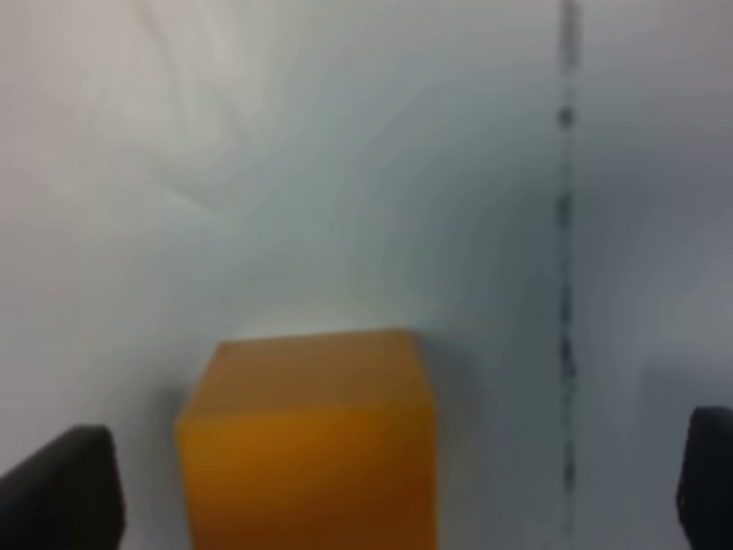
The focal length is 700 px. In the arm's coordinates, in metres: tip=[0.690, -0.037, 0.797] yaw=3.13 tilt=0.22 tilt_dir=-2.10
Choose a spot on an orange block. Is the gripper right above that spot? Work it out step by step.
Orange block: at (310, 448)
Spot straight below the gripper: (379, 438)
Offset right in the picture ≈ -0.012 m
Offset up in the picture ≈ -0.001 m
Picture right, in the arm's axes = (cos(yaw), sin(yaw)) = (cos(3.13), sin(3.13)) = (-1.000, 0.012)
Picture up, in the arm's axes = (-sin(yaw), cos(yaw)) = (-0.012, -1.000)
Move = offset right × picture right + offset up × picture up = -0.012 × (-1.000, 0.012) + (-0.001) × (-0.012, -1.000) = (0.012, 0.001) m
Goal = tip + move = (0.690, -0.037) + (0.012, 0.001) = (0.702, -0.036) m
Length of the move = √(0.012² + 0.001²) = 0.012 m
Lined up (within 0.02 m)? 0.012 < 0.02, so yes
